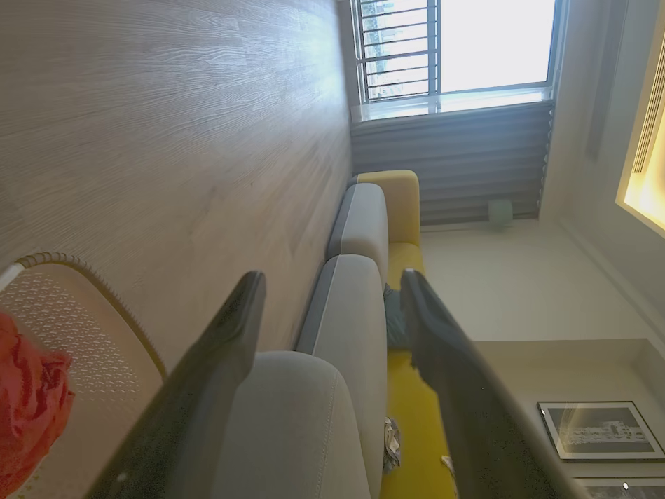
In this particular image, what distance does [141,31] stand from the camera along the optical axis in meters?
0.66

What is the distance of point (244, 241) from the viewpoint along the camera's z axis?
1067 millimetres

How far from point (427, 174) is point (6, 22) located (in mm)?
3513

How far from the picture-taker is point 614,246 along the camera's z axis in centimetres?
277.9

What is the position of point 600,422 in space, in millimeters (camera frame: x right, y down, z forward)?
(1637, 1059, 2013)

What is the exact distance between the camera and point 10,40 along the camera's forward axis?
42.5cm

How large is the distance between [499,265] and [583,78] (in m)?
1.81

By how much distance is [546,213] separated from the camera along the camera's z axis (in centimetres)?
351.2

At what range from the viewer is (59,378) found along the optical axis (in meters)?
0.38

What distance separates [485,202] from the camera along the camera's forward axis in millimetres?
3663

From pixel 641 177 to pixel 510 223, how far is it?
127.5 cm

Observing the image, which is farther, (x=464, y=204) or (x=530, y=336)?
(x=464, y=204)

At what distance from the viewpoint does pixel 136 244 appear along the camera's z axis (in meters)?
0.64

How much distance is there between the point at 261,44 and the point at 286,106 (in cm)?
29.6

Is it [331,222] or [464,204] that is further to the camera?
[464,204]

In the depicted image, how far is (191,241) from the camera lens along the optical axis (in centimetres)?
80.5

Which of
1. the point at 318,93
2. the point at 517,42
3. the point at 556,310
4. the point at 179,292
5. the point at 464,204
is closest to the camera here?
the point at 179,292

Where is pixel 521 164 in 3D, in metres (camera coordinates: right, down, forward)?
(1.927, -0.869, 3.408)

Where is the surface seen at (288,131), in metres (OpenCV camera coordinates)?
(-0.198, -0.525, 1.519)

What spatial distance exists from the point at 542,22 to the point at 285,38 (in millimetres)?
2717

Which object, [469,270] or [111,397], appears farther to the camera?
[469,270]

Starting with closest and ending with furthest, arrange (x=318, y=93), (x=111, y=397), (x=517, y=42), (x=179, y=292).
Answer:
(x=111, y=397)
(x=179, y=292)
(x=318, y=93)
(x=517, y=42)

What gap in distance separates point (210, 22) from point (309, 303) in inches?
46.68
